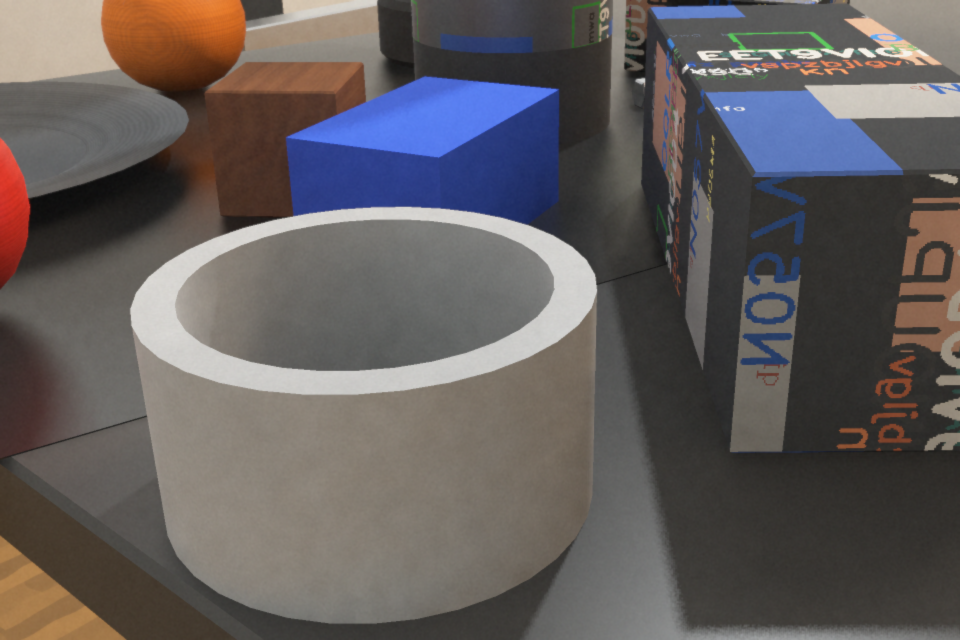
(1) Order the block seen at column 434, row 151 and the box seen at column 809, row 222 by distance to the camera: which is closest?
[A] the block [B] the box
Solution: B
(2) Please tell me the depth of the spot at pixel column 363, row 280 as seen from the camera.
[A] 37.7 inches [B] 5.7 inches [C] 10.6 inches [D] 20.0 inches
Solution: C
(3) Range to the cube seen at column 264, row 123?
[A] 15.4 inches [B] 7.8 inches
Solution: A
